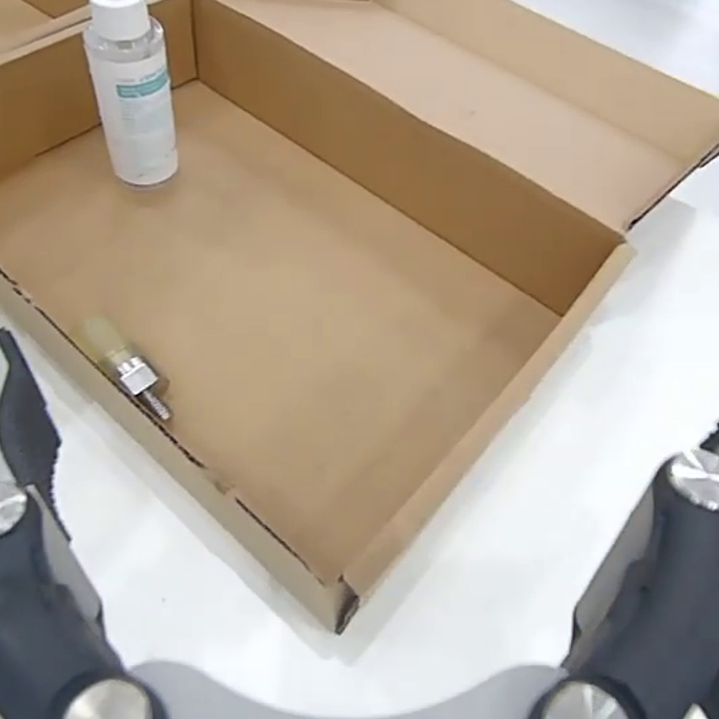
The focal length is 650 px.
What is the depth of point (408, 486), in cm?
29.2
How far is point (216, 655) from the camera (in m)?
0.239
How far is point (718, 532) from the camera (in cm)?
7.7
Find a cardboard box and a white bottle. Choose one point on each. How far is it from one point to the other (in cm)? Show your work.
Cardboard box: at (414, 179), depth ≈ 38.6 cm
White bottle: at (125, 46), depth ≈ 32.2 cm
Difference across the image ≈ 15.9 cm
Depth difference = 38.6 − 32.2 = 6.4 cm
Distance = √(difference across the image² + depth difference²) = √(15.9² + 6.4²) = 17.1 cm
